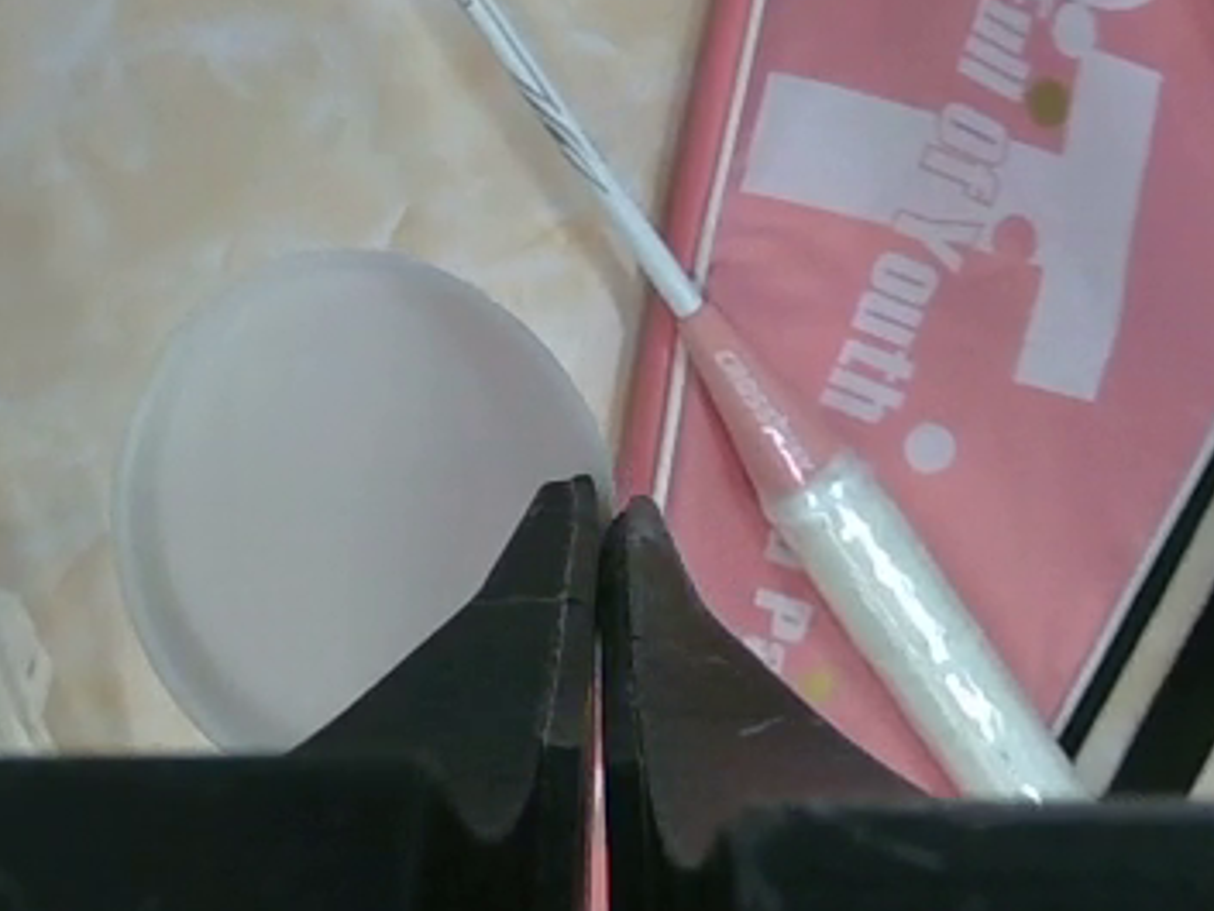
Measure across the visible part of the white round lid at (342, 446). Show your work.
True size ≈ 5.6 cm
Edges: (139, 626), (500, 307)
Apparent size = √((500 - 139)² + (626 - 307)²) = 482 px
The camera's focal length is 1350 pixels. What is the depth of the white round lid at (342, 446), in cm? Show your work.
Depth = focal length · true size / apparent size = 1350 · 5.6 / 482 = 15.7 cm
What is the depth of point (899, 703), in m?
0.31
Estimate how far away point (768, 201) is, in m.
0.30
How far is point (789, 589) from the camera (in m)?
0.32
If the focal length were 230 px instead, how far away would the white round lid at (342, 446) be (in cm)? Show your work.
Depth = focal length · true size / apparent size = 230 · 5.6 / 482 = 2.7 cm
